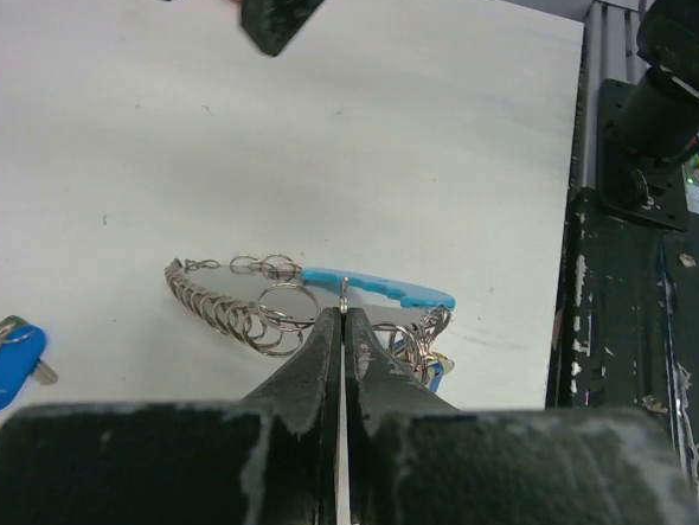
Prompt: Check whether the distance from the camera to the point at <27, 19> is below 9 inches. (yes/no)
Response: No.

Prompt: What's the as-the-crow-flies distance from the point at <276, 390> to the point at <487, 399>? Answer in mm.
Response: 214 millimeters.

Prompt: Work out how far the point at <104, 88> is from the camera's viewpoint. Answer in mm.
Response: 399 millimeters.

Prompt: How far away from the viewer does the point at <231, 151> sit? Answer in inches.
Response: 14.5 inches.

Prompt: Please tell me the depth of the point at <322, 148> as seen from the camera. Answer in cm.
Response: 37.9 centimeters.

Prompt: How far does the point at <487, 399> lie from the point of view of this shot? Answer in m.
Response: 0.267 meters.

